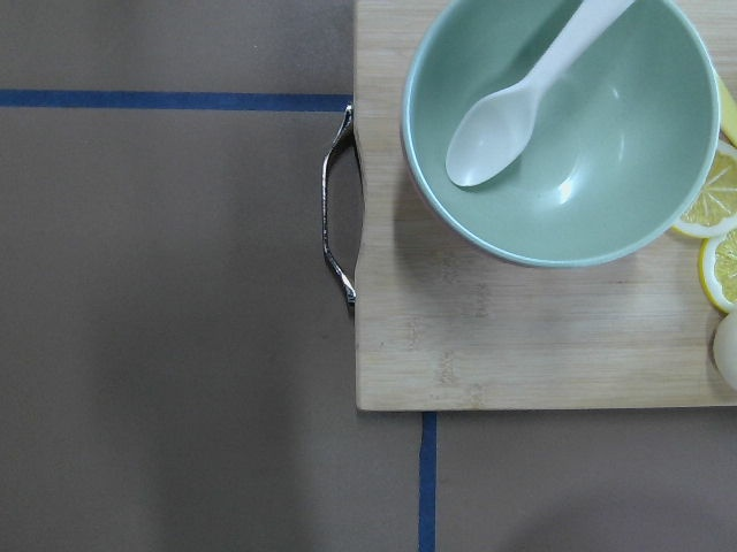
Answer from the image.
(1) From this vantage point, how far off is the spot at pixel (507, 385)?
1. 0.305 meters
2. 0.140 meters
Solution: 1
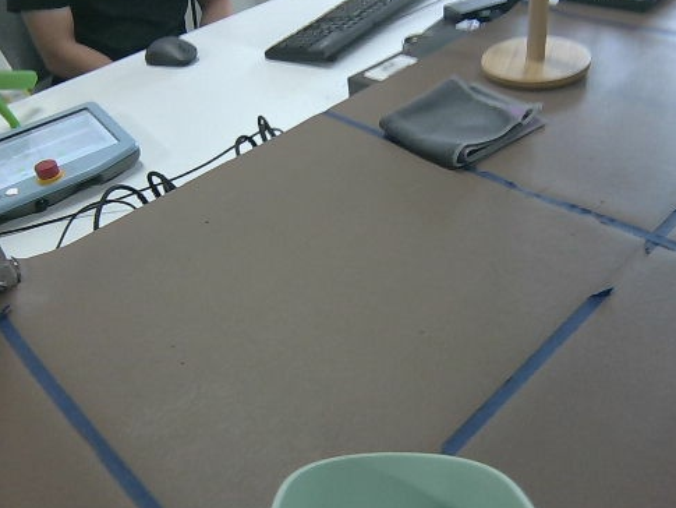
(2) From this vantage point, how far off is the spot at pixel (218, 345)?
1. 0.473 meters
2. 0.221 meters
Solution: 1
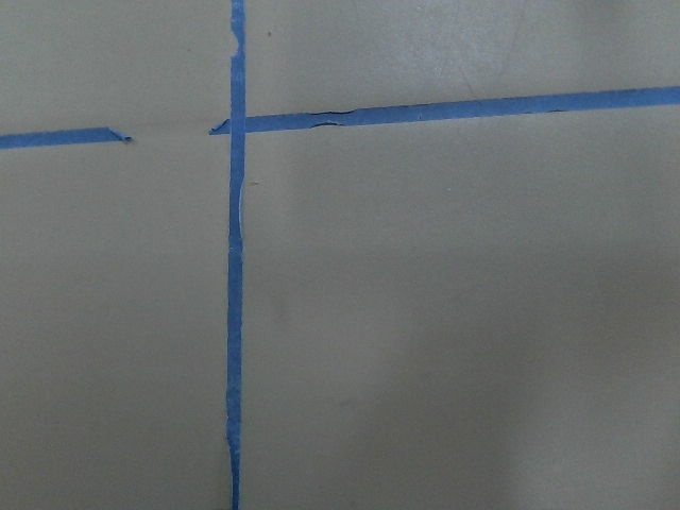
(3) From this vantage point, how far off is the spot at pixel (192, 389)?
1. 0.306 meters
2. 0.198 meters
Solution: 1
